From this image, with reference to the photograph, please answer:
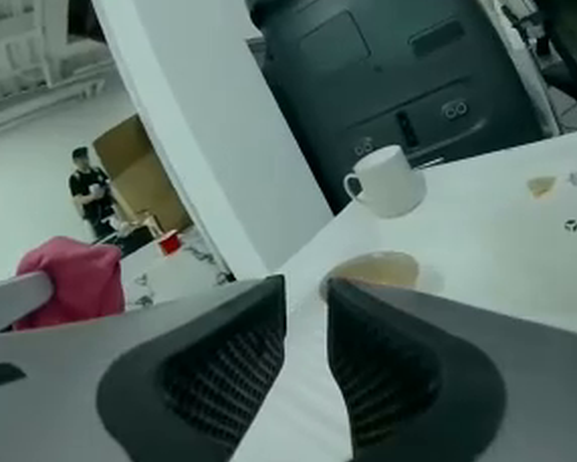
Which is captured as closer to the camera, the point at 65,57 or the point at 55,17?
the point at 55,17

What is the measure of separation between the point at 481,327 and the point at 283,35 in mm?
808

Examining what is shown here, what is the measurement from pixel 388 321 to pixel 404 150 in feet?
2.25

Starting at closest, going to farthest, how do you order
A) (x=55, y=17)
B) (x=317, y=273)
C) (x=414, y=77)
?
(x=317, y=273), (x=414, y=77), (x=55, y=17)

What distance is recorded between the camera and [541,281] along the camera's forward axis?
0.25m

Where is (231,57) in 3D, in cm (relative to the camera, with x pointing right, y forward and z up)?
(-14.7, 65.0, 41.0)

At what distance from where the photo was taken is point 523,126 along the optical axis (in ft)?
1.87

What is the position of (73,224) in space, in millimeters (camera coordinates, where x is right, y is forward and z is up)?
(-2726, 3578, -74)

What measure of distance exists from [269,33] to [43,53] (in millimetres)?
3254

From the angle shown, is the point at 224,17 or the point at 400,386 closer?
the point at 400,386

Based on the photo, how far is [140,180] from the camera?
5.662 feet

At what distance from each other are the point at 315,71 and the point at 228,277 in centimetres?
69.1

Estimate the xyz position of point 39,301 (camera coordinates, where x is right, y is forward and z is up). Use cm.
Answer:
(-18.2, 20.2, -6.4)

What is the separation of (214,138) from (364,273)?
42.8cm

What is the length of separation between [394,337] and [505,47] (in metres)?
0.79

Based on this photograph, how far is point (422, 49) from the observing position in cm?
55.1

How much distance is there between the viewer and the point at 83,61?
2.97 meters

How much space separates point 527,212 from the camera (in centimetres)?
32.0

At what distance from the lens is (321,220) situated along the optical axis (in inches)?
32.19

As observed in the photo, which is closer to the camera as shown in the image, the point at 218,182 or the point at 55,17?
the point at 218,182

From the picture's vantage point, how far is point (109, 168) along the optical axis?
1593 mm

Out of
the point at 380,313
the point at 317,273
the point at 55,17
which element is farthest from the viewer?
the point at 55,17

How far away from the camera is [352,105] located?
0.69 meters
